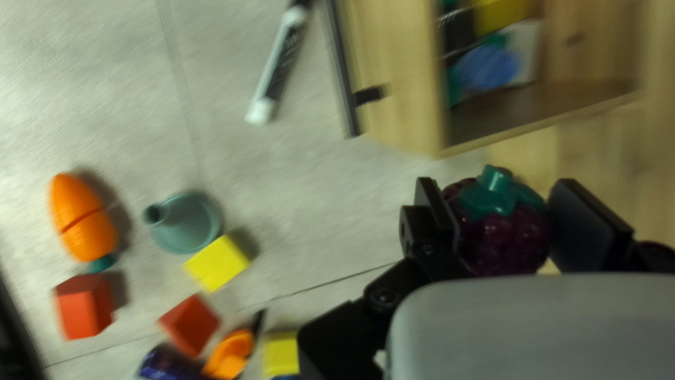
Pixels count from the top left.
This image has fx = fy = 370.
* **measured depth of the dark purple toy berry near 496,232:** 5.2 inches
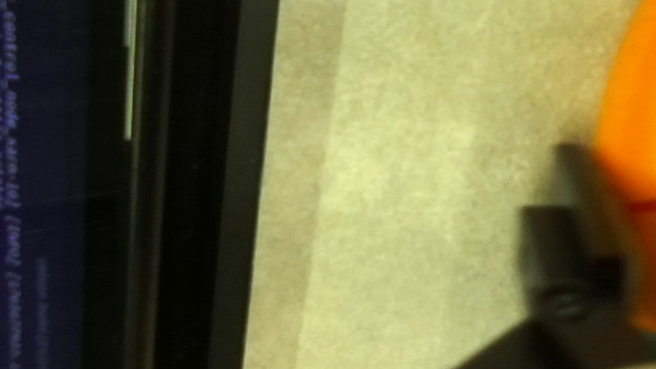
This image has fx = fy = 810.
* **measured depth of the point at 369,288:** 6.7 inches
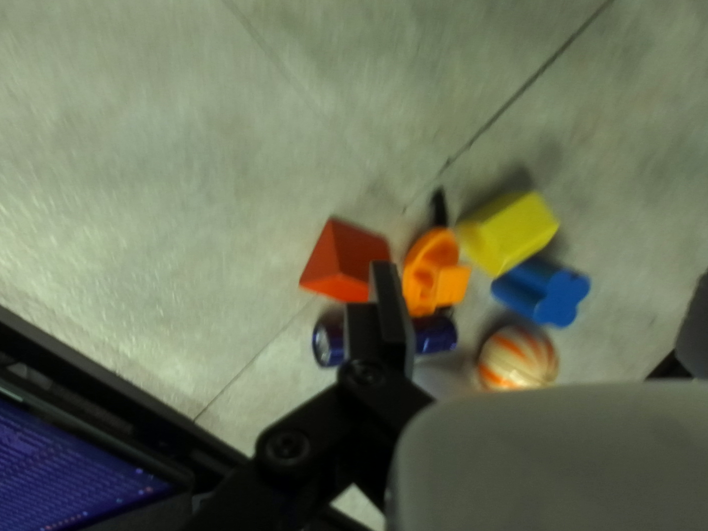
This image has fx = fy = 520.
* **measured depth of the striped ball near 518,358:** 13.3 inches
